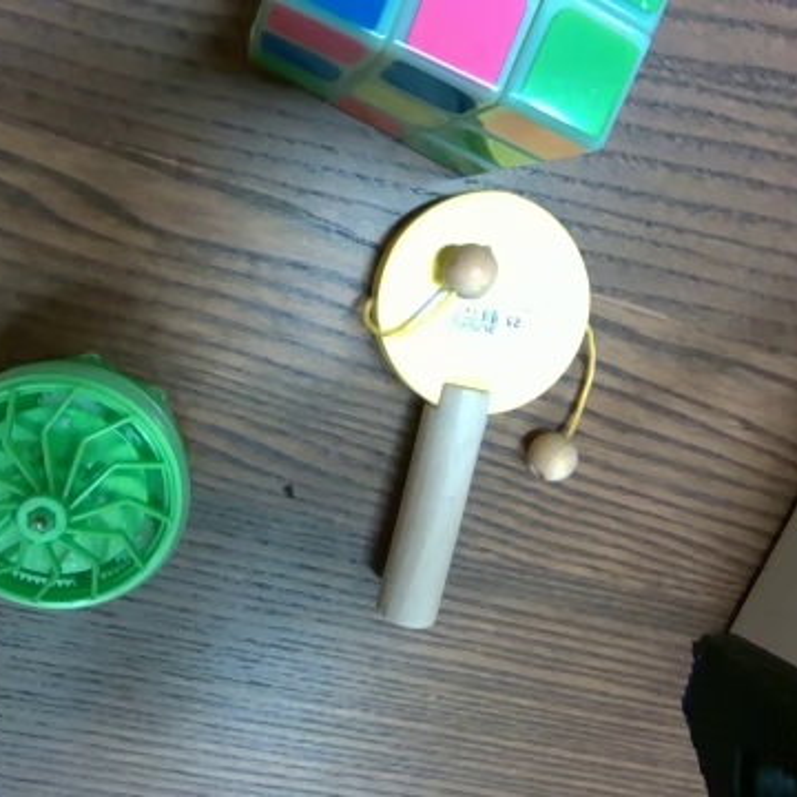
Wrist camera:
The axial distance from the jaws to the green ribbed toy at [56, 485] is 4.8 centimetres.
The green ribbed toy at [56, 485] lies to the gripper's left.
From the fingertips, the distance to the pastel puzzle cube at [488, 78] comes to 8.4 centimetres.
